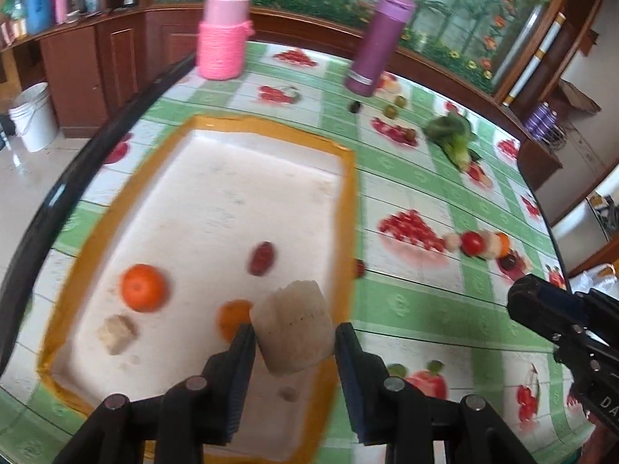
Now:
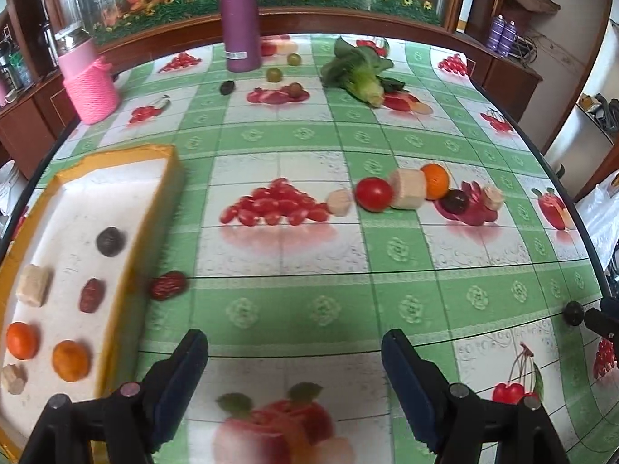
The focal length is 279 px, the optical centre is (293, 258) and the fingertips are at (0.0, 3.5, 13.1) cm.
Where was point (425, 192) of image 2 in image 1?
[500, 252]
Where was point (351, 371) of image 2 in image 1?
[455, 357]
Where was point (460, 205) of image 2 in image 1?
[510, 265]
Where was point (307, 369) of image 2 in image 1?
[435, 352]
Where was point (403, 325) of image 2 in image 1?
[480, 334]
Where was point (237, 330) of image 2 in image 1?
[396, 316]
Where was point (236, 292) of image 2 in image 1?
[394, 288]
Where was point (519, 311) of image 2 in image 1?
[532, 343]
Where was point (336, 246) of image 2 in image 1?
[449, 272]
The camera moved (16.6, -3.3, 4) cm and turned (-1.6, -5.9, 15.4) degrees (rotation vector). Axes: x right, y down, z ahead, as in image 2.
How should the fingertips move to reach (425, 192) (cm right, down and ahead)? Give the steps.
In image 1: (500, 252)
Lens distortion: too large to triangulate
Estimated depth ≈ 21.6 cm
Right of the camera ≈ 11.4 cm
Down from the camera ≈ -5.7 cm
Offset = (right, down, depth) − fingertips = (11.4, -5.7, 21.6) − (0.0, 3.5, 13.1) = (11.4, -9.2, 8.5) cm
Between the fingers? no
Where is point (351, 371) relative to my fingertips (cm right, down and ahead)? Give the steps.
In image 1: (455, 357)
Lens distortion: too large to triangulate
Estimated depth ≈ 17.2 cm
Right of the camera ≈ 3.9 cm
Down from the camera ≈ 7.5 cm
Offset = (right, down, depth) − fingertips = (3.9, 7.5, 17.2) − (0.0, 3.5, 13.1) = (3.9, 4.0, 4.1) cm
Between the fingers? no
